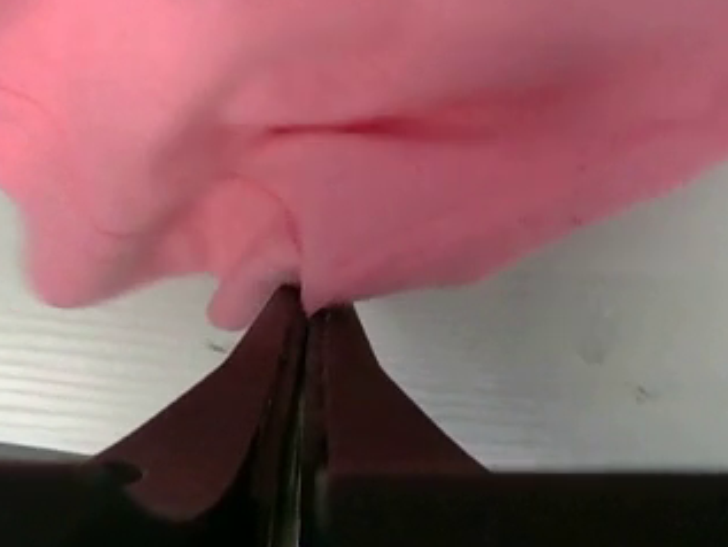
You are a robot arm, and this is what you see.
- does the camera sit more than 130 mm from the spot at (625, 456)
A. Yes B. No
- A
- How far away does the spot at (95, 63) sit from the point where this was shot?
A. 152 mm B. 56 mm C. 34 mm D. 92 mm
- A
- If I'm looking through this camera, how far away is the spot at (366, 72)?
A. 145 mm B. 258 mm
- A
